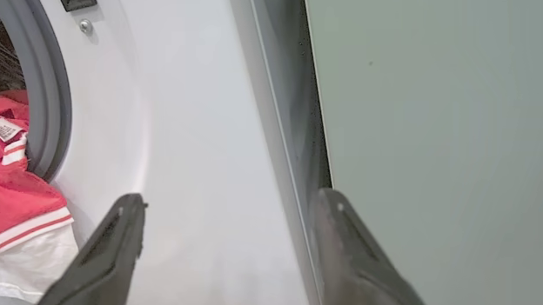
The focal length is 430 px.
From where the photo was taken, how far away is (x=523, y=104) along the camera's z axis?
0.879 feet

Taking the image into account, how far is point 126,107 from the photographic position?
296 mm

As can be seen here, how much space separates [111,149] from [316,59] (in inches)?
6.93

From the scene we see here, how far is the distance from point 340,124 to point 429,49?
0.229ft

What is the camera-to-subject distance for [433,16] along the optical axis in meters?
0.237

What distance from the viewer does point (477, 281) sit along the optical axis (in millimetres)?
375

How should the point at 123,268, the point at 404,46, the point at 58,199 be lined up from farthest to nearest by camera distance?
the point at 58,199 > the point at 404,46 > the point at 123,268

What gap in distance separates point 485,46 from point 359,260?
8.16 inches

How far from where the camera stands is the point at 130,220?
90 mm

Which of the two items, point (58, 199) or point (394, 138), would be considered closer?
point (394, 138)

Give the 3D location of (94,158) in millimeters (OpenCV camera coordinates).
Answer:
(-145, 6, 334)

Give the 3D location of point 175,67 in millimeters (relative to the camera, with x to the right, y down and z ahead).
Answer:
(-60, -53, 256)

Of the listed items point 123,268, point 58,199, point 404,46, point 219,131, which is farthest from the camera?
point 58,199

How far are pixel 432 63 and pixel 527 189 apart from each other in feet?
0.412

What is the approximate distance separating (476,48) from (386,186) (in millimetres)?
112

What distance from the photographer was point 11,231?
0.359 metres

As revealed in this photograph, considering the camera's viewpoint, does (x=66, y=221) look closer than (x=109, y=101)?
No

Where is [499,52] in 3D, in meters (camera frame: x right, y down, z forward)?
(0.127, -0.056, 0.248)

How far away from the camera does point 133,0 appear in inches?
9.00

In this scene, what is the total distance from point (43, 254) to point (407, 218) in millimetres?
319

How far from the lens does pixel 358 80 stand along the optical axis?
26.3 centimetres

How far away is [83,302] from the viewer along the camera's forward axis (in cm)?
7.0

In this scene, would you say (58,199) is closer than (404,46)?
No
